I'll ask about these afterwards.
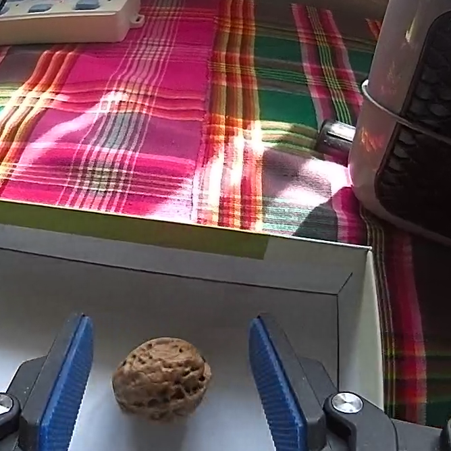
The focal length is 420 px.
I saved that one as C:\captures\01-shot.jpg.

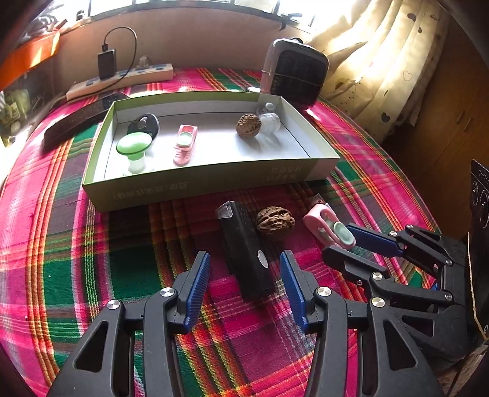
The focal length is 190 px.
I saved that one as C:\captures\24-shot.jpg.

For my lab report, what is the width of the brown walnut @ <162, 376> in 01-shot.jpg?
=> I'd estimate 1.1 inches.
